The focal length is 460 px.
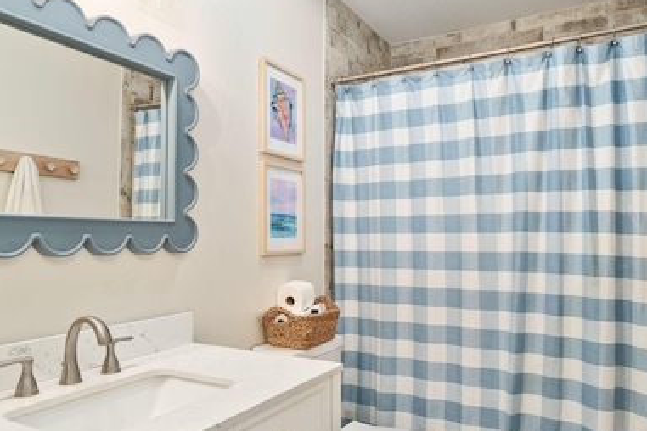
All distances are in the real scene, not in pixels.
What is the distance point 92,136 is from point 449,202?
56.0 inches

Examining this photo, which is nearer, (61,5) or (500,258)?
(61,5)

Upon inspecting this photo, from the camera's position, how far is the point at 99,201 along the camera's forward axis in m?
1.32

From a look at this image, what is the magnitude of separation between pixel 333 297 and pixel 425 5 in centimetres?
162

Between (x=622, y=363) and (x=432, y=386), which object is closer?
(x=622, y=363)

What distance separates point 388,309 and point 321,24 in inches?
56.5

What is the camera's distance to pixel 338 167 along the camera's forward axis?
2.35 m

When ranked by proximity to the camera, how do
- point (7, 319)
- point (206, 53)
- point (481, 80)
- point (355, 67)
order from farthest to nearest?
point (355, 67)
point (481, 80)
point (206, 53)
point (7, 319)

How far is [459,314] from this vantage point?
2.01 meters

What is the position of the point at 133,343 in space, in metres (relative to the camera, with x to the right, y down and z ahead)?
(-0.54, 0.37, 1.34)

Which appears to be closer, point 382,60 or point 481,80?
point 481,80

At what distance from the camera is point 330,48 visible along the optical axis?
2.41 metres

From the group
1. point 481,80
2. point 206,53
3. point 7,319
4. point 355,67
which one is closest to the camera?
point 7,319

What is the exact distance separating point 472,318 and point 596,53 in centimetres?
116

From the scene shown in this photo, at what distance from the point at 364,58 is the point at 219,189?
1.43 metres

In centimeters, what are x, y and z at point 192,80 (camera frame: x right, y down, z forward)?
(-43, -45, 159)

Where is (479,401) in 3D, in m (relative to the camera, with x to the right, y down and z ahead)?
(0.67, 0.80, 1.94)

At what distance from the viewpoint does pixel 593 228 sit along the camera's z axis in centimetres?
175

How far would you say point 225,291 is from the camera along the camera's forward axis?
1.71m

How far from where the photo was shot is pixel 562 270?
181cm

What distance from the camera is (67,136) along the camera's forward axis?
126cm

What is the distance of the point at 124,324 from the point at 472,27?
2.46m

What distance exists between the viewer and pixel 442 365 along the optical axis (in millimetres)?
2037
